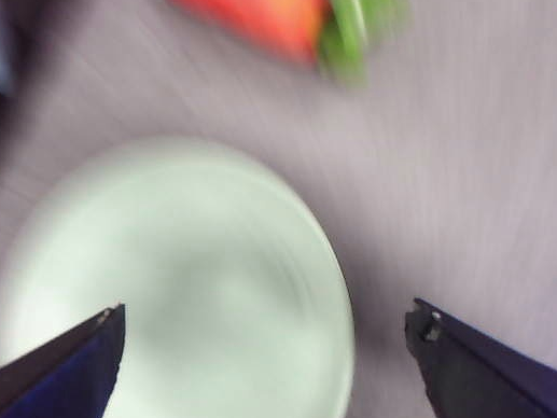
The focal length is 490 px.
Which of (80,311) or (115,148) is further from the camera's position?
(115,148)

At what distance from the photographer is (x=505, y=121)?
266mm

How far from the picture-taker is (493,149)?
0.26 metres

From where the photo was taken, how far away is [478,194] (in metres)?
0.26

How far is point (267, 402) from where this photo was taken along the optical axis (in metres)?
0.26

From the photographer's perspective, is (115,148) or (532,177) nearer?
(532,177)

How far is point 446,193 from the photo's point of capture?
0.26 m

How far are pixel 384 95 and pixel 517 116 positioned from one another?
0.07m

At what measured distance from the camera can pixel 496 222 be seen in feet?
0.83

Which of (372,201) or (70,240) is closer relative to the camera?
(372,201)

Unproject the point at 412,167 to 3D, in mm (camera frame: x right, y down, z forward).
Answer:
(74, -23, 272)

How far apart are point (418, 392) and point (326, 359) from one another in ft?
0.57

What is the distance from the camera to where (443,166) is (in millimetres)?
268

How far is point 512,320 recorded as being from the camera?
9.50 inches

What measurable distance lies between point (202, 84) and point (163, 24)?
6.0cm

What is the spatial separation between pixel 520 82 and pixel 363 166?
0.09 meters

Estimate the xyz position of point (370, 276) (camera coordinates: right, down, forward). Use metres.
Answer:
(0.049, 0.036, 0.263)
